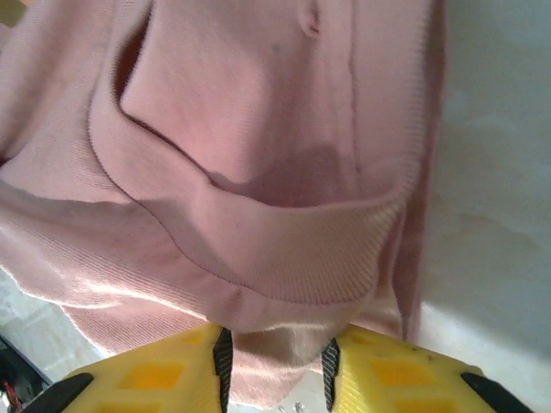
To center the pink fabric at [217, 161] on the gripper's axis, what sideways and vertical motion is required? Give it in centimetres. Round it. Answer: 2 cm left, 4 cm up
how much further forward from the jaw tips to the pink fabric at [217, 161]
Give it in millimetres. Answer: 36 mm
